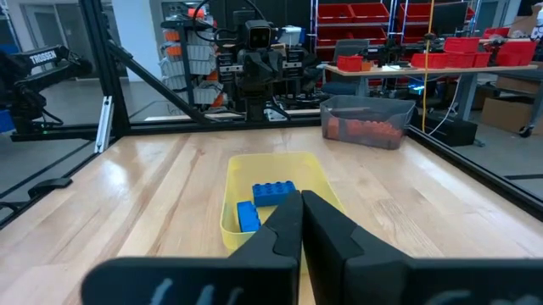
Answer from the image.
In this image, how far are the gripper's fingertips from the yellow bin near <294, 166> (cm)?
31.2cm
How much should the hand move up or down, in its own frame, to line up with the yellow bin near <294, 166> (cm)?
11.0cm down
